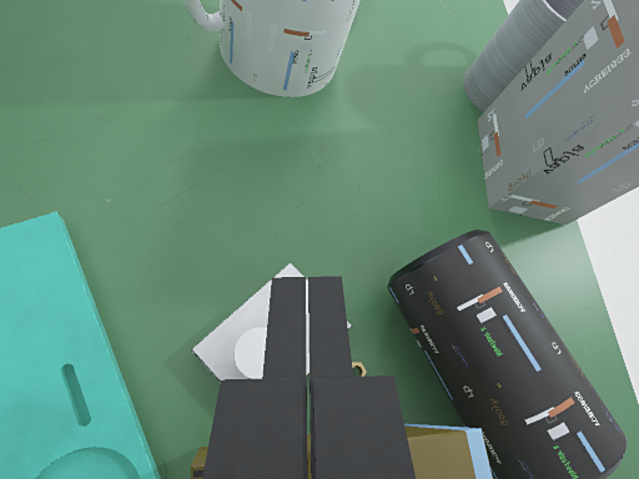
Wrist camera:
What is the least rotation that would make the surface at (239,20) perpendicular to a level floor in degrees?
0 degrees

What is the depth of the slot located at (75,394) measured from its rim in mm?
5 mm

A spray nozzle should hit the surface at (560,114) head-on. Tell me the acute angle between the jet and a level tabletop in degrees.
0 degrees

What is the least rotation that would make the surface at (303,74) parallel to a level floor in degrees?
90 degrees

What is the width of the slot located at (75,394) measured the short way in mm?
5 mm

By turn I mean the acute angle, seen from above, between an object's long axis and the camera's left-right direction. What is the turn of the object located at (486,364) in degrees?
63 degrees

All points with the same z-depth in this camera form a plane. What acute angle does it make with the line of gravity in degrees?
62 degrees

